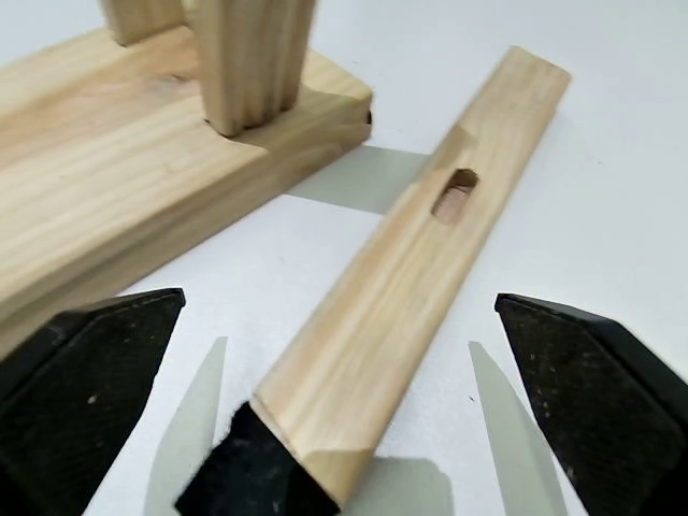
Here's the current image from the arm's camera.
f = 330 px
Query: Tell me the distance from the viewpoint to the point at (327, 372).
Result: The picture puts the point at (327, 372) at a depth of 9.6 centimetres.
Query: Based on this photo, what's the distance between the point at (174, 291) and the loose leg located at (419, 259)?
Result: distance from the point at (174, 291) to the loose leg located at (419, 259) is roughly 8.0 centimetres
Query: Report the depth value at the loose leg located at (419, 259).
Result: The depth of the loose leg located at (419, 259) is 11.7 centimetres.
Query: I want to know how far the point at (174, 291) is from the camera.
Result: The point at (174, 291) lies at roughly 9.3 centimetres from the camera.
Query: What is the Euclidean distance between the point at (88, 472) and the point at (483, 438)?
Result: A string stretched from the point at (88, 472) to the point at (483, 438) would measure 11.0 centimetres.
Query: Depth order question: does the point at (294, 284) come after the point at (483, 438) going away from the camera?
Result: Yes.
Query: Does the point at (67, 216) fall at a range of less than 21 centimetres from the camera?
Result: Yes.
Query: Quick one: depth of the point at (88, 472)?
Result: The distance between the lens and the point at (88, 472) is 6.4 centimetres.
